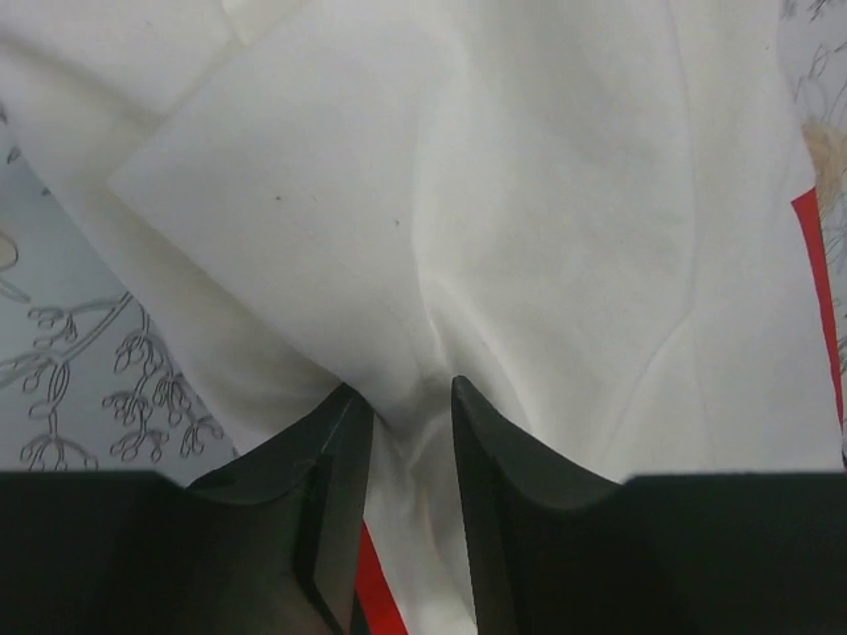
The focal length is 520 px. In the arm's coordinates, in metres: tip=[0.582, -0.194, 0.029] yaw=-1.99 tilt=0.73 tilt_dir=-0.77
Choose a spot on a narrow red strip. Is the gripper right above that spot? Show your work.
Narrow red strip: pixel (372, 588)
Going straight down, the gripper lands at: (408, 385)
Offset right in the picture ≈ -0.011 m
Offset up in the picture ≈ -0.065 m
Picture right, in the arm's axes = (cos(yaw), sin(yaw)) = (cos(-1.99), sin(-1.99)) = (-0.407, -0.913)
Picture up, in the arm's axes = (-sin(yaw), cos(yaw)) = (0.913, -0.407)
Move = offset right * picture right + offset up * picture up = -0.011 * (-0.407, -0.913) + (-0.065) * (0.913, -0.407) = (-0.055, 0.036) m
New position = tip + move = (0.582, -0.194) + (-0.055, 0.036) = (0.527, -0.158) m
Length of the move = sqrt((-0.055)^2 + 0.036^2) = 0.066 m
Lined up (within 0.02 m)? 0.066 >= 0.02, so no
